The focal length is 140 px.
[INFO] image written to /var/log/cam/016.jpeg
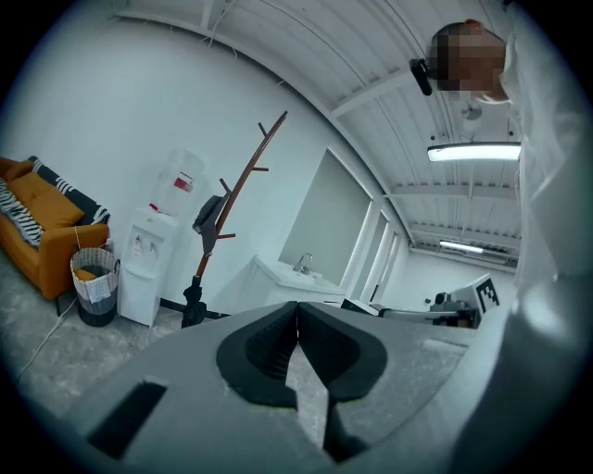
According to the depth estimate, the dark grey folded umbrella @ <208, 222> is 55.2 centimetres from the camera.
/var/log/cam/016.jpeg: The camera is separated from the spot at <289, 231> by 155.6 centimetres.
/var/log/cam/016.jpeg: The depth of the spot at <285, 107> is 130.2 centimetres.
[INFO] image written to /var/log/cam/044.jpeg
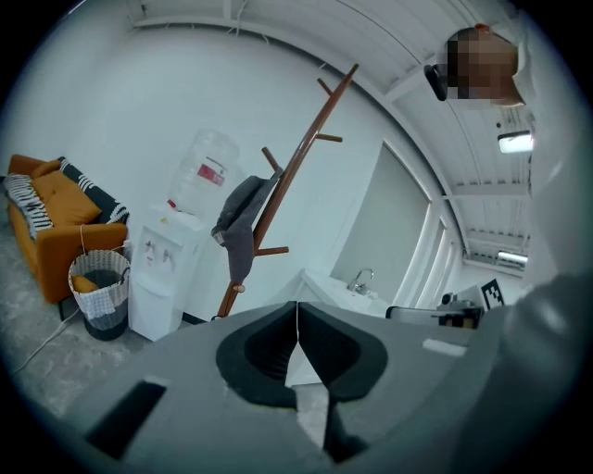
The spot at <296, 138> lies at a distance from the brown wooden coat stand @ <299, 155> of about 80.3 centimetres.
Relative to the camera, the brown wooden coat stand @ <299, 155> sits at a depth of 35.4 centimetres.
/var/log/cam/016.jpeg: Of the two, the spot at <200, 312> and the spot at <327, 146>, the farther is the spot at <327, 146>.
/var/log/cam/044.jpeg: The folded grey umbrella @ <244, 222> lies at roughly 28.8 centimetres from the camera.
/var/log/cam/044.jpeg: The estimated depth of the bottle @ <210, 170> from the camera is 59.5 centimetres.
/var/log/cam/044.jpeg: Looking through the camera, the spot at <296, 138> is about 95.9 centimetres away.
